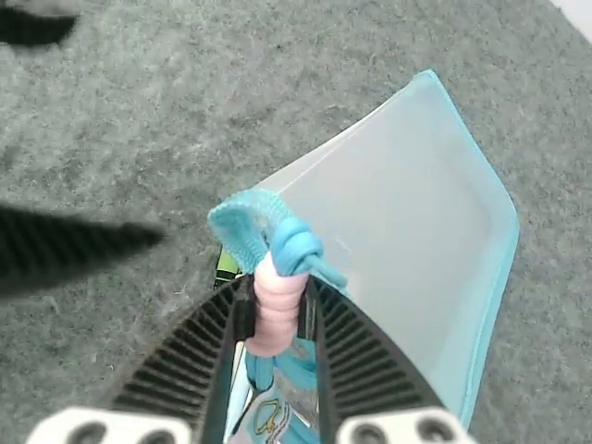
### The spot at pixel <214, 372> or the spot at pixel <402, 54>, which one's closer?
It's the spot at pixel <214, 372>.

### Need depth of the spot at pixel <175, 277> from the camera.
25.6 cm from the camera.

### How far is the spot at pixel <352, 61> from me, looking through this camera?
The depth is 33.8 cm.

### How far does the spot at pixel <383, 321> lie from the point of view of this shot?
27.3 cm.

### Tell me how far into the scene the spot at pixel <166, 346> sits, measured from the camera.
9.7 cm or so.

